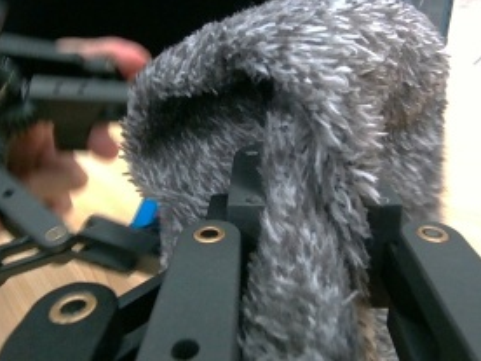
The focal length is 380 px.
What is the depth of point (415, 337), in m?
0.069
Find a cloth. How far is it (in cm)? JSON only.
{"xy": [318, 117], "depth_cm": 8.0}
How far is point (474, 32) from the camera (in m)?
2.136
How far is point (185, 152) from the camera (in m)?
0.124
